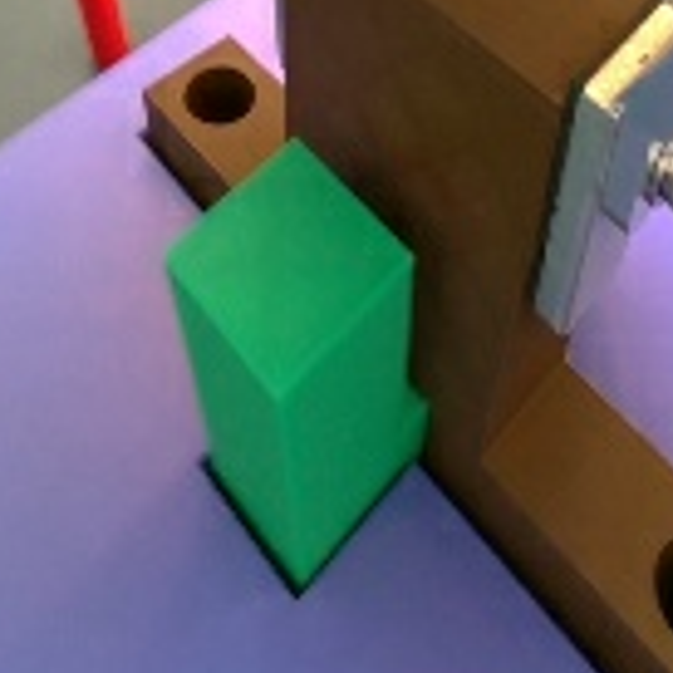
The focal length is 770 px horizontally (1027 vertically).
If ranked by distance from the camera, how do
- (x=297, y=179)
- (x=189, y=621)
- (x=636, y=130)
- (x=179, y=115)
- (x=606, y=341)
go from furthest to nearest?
1. (x=179, y=115)
2. (x=606, y=341)
3. (x=189, y=621)
4. (x=297, y=179)
5. (x=636, y=130)

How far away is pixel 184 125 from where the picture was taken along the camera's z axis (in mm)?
210

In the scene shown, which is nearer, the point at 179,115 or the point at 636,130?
the point at 636,130

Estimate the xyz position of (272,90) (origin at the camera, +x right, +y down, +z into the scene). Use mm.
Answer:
(-18, -53, 223)

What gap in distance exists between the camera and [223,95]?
23.0 centimetres

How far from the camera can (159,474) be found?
172 mm

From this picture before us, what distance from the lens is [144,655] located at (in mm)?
155

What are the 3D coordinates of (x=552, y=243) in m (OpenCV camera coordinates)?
(0.036, -0.012, 0.127)

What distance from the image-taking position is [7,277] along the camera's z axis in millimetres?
197

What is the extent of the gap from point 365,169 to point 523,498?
0.202 feet

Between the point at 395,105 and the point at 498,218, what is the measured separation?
25 millimetres

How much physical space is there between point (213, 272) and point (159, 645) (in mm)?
62

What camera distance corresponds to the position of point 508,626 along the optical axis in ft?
0.511

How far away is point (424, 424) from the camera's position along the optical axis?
0.171 metres

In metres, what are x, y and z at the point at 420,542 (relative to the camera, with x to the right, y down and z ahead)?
(0.018, 0.033, 0.164)

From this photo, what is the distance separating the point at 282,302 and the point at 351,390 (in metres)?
0.020

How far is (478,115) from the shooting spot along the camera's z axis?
0.398 feet

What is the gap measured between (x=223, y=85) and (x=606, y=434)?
13.2 cm

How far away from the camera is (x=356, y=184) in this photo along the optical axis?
157mm

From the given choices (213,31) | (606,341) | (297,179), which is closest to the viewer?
(297,179)

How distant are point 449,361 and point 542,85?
5.8 cm

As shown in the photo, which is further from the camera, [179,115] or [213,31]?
[213,31]

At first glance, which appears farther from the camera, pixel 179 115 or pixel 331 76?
pixel 179 115
